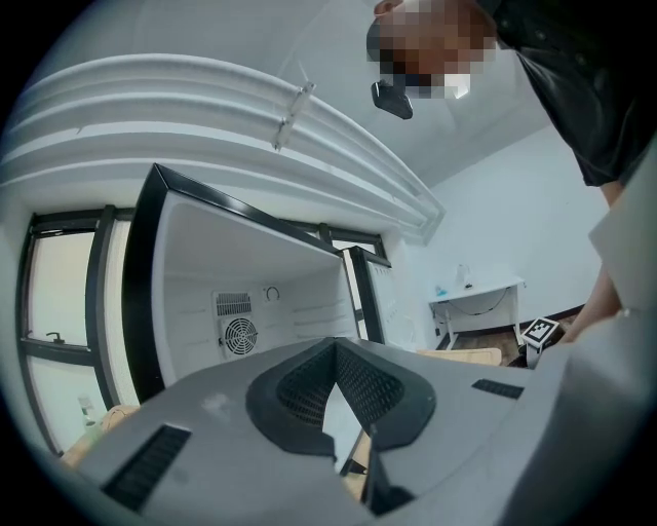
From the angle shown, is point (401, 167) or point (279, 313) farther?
point (401, 167)

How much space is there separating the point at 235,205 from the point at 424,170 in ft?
10.53

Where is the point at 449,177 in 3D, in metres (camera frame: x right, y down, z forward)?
(1.943, -1.397, 1.994)

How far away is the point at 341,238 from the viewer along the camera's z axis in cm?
152.5

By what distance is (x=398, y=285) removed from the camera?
5.780 ft

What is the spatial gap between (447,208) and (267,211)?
8.452 feet

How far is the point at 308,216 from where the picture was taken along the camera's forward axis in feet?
4.08

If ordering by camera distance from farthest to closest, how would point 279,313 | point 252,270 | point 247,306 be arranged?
point 279,313 > point 247,306 > point 252,270

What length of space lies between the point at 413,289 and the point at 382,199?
105.1 cm

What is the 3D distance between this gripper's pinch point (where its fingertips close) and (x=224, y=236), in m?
0.17

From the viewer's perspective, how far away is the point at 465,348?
150.8 centimetres

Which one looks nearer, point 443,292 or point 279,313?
point 279,313

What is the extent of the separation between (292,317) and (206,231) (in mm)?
367

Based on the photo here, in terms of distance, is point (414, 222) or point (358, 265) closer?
point (358, 265)

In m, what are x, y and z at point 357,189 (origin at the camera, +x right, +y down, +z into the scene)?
(0.246, -0.665, 1.333)

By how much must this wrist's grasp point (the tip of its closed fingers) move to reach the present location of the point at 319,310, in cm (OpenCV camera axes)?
(-3.8, 8.1, 30.4)

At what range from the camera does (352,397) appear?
8.0 cm

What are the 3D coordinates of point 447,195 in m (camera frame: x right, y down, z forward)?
(1.878, -1.074, 2.050)

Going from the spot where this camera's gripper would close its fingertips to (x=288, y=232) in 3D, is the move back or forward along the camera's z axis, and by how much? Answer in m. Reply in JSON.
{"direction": "forward", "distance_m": 0.119}

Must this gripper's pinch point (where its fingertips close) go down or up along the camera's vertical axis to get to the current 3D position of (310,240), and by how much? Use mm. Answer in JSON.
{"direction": "up", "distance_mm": 93}

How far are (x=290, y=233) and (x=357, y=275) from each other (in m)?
0.23

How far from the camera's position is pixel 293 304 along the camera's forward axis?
452 mm

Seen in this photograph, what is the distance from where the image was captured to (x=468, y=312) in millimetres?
1731

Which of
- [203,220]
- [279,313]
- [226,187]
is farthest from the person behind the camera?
[226,187]

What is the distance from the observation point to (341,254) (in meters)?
0.41

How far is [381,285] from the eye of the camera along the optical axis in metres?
0.51

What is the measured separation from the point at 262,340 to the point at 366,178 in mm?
1299
